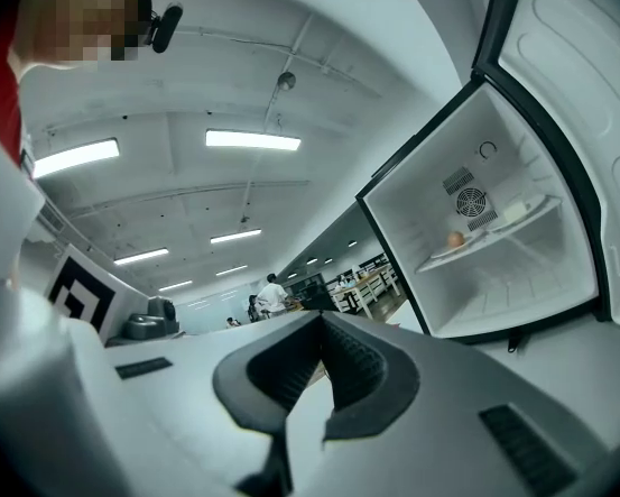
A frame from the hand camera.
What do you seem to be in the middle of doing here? Possibly taking something from or putting something into a fridge.
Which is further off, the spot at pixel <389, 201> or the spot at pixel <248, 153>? The spot at pixel <248, 153>
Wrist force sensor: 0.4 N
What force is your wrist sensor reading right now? My wrist force sensor reads 0.4 N.
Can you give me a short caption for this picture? A wide-angle view past a gripper's jaws toward an open white fridge in a large, brightly lit room.
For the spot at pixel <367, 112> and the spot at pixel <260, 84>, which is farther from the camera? The spot at pixel <367, 112>
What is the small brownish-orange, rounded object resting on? It is resting on a shelf inside the open fridge.
